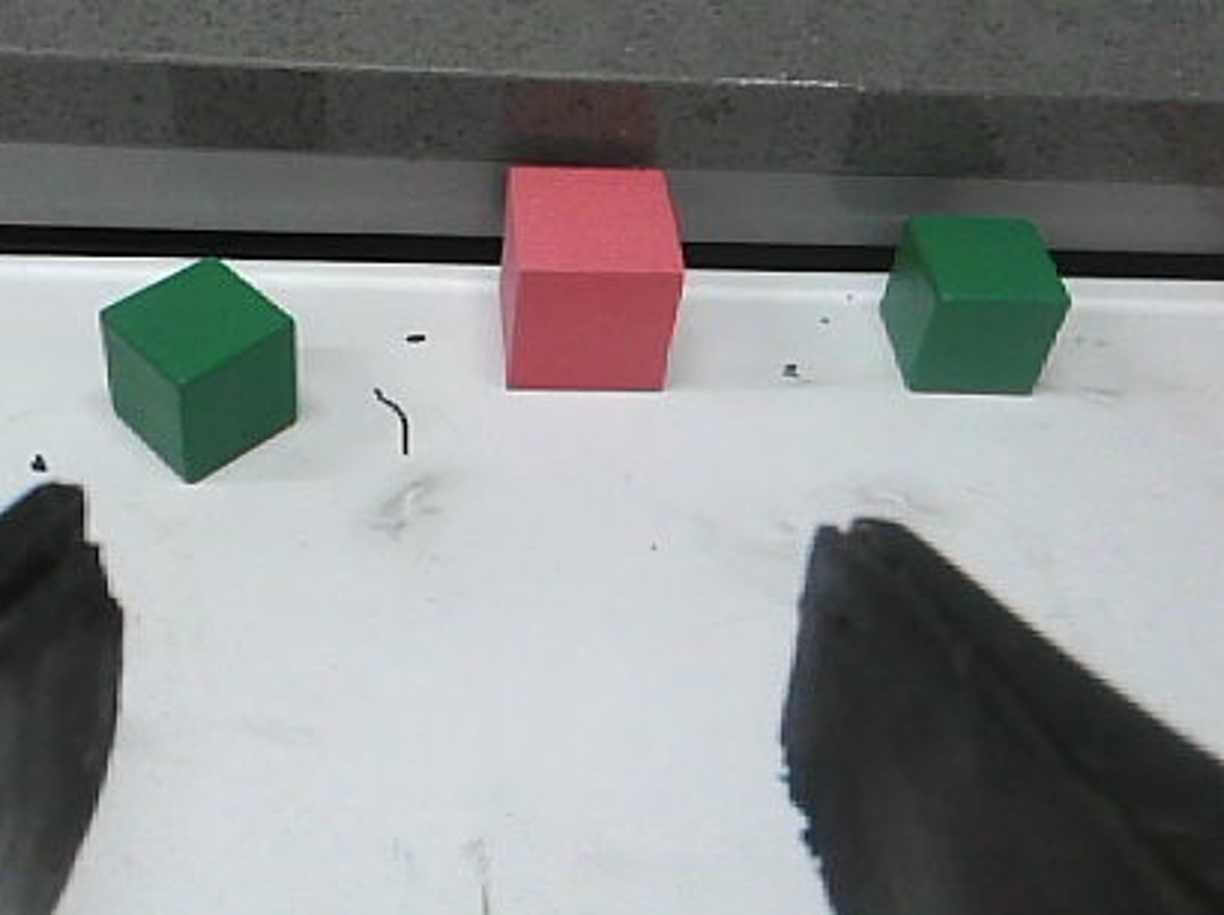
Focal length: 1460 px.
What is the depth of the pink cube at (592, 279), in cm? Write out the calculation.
True size: about 8.1 cm
Opposite edges: (592, 168), (592, 387)
Size in pixels = 387 - 168 = 219 px
Depth = focal length * true size / size in pixels = 1460 * 8.1 / 219 = 54.0 cm
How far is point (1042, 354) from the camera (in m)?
0.544
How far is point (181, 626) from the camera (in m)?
0.459
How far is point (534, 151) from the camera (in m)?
0.563
